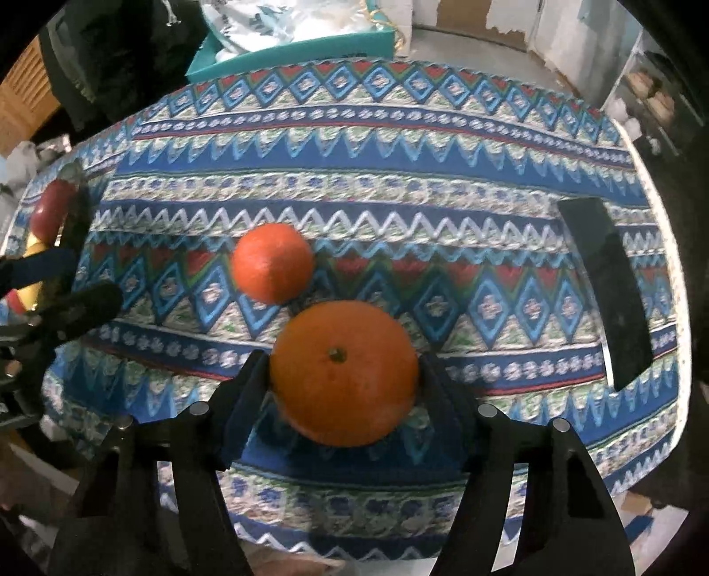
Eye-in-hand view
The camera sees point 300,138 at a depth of 202mm.
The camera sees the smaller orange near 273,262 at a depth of 131mm.
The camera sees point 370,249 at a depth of 174mm.
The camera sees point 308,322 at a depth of 110mm.
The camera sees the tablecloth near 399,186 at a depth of 185mm.
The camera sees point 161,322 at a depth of 158mm.
